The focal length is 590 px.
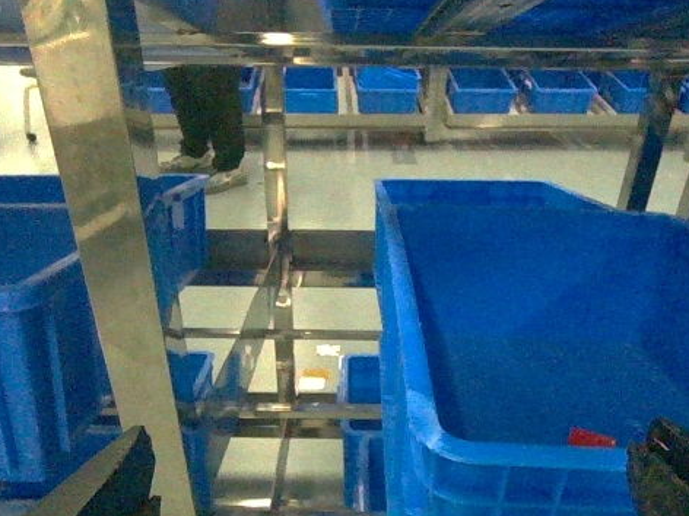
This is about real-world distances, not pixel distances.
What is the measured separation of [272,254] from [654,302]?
616 mm

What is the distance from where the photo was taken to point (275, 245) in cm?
108.9

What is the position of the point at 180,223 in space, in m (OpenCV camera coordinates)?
(-0.263, -0.054, 0.951)

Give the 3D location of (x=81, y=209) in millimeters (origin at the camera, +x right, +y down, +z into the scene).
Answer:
(-130, -24, 293)

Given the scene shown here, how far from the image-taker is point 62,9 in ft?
0.834

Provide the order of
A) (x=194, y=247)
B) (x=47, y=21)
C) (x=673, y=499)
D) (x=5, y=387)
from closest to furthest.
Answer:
(x=673, y=499) < (x=47, y=21) < (x=5, y=387) < (x=194, y=247)

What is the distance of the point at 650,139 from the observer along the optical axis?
1015 millimetres

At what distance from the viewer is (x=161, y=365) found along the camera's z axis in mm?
338

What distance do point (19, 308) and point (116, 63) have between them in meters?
0.241

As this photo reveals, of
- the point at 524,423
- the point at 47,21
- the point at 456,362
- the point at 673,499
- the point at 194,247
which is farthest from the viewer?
the point at 194,247

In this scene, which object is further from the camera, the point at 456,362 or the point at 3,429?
the point at 456,362

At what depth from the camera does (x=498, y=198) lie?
1.086 metres

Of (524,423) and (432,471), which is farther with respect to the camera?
(524,423)

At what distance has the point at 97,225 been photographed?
29.7 cm

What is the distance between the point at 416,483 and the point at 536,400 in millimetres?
356

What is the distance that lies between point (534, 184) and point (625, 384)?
1.689ft

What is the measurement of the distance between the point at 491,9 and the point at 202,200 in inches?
29.88

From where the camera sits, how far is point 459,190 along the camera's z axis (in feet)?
3.570

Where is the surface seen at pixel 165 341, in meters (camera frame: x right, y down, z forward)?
(-0.102, 0.048, 0.333)

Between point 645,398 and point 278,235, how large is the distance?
2.257 feet

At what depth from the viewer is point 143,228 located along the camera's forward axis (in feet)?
0.984

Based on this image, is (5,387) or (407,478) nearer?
(407,478)

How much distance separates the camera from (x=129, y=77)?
0.920 ft
